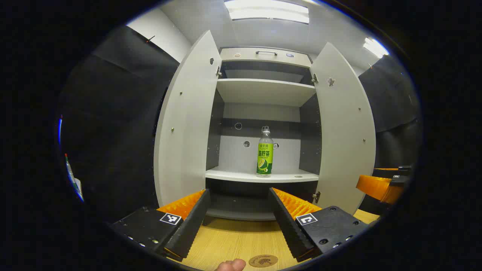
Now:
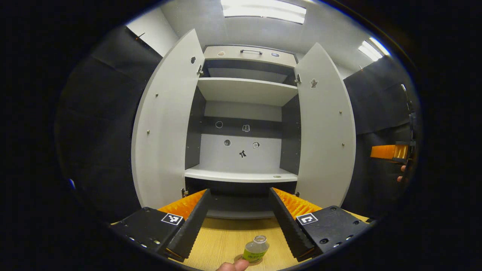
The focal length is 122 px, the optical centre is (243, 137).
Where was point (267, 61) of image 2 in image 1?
[283, 61]
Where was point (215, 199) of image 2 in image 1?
[233, 200]
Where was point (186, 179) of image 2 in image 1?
[206, 180]
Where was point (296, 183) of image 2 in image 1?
[317, 182]
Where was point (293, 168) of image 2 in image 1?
[314, 168]
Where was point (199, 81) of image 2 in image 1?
[218, 82]
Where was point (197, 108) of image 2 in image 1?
[217, 110]
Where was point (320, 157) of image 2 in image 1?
[340, 155]
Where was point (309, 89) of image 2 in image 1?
[327, 88]
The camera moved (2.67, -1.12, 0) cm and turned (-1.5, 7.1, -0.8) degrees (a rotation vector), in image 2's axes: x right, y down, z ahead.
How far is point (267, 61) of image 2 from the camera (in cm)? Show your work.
Same point in image 1: (283, 61)
Lens distortion: too large to triangulate
Estimated depth ~ 48.9 cm
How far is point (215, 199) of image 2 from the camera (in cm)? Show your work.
Same point in image 1: (233, 200)
Lens distortion: too large to triangulate
Estimated depth ~ 56.9 cm
